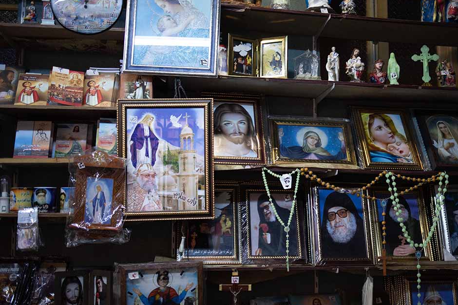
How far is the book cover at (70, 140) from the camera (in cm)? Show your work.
Endpoints: (53, 143), (87, 143)
Physical size ~ 19.6 cm
Size in pixels = 87 - 53 = 34 px
Focal length ~ 550 px
Distance = focal length * physical size / size in pixels = 550 * 19.6 / 34 = 317.1 cm
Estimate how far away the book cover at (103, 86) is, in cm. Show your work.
Endpoints: (100, 72), (100, 107)
Physical size ~ 20.3 cm
Size in pixels = 107 - 72 = 35 px
Distance = focal length * physical size / size in pixels = 550 * 20.3 / 35 = 319.0 cm
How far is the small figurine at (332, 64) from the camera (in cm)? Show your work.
Endpoints: (332, 46), (332, 81)
Physical size ~ 21.8 cm
Size in pixels = 81 - 46 = 35 px
Distance = focal length * physical size / size in pixels = 550 * 21.8 / 35 = 342.6 cm
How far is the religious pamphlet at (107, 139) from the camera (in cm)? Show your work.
Endpoints: (109, 119), (109, 154)
Physical size ~ 20.1 cm
Size in pixels = 154 - 119 = 35 px
Distance = focal length * physical size / size in pixels = 550 * 20.1 / 35 = 315.9 cm
